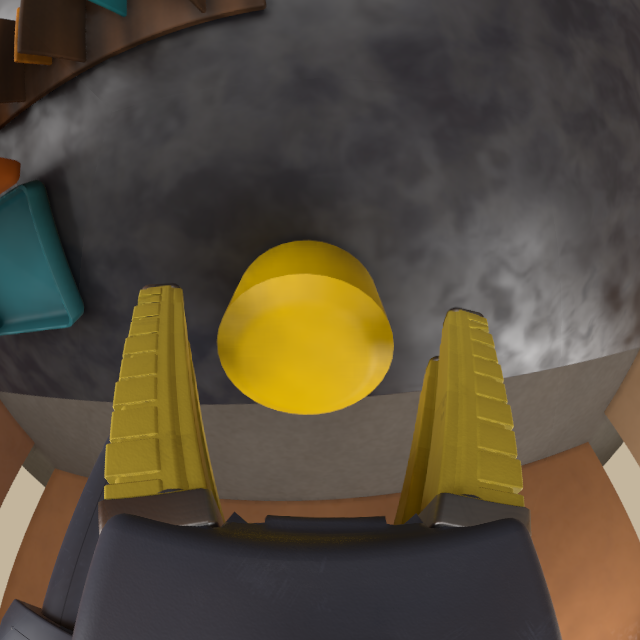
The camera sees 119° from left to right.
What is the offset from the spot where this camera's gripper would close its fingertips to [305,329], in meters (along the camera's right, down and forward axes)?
(-0.004, -0.002, -0.002)

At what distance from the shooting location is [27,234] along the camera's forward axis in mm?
164

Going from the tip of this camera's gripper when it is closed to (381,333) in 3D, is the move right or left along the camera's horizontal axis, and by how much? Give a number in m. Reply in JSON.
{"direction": "right", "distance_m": 0.034}

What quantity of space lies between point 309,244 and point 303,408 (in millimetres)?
96

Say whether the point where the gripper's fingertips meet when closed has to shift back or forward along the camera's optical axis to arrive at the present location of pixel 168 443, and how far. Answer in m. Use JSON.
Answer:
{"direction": "back", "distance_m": 0.086}

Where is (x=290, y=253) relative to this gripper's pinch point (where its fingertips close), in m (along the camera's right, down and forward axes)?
(-0.013, -0.042, 0.016)

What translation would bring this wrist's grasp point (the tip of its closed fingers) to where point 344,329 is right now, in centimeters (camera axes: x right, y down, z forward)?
(1.4, -0.2, -0.1)

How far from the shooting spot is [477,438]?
0.071 metres

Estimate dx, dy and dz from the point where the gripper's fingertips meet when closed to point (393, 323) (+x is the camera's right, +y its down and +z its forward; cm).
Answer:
(5.6, -0.4, 7.2)

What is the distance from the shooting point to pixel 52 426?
61.59 inches

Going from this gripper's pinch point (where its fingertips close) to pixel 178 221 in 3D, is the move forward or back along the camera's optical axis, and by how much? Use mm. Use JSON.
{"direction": "forward", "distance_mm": 29}

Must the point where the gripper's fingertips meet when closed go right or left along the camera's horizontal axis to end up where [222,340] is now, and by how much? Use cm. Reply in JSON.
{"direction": "left", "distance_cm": 4.8}

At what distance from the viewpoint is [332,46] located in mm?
122

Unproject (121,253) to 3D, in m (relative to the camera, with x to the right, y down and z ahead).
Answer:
(-0.141, -0.047, 0.184)

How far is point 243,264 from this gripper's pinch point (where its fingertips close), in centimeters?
7.8

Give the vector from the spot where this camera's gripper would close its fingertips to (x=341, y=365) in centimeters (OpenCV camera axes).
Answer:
(1.4, 1.7, 1.0)

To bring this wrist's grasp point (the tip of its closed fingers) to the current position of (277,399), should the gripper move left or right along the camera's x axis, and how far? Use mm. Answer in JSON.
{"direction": "left", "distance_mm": 22}

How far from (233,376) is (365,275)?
0.094 metres

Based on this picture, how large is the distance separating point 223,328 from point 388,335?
0.085 metres

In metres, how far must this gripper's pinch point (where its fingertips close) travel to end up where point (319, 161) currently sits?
0.097
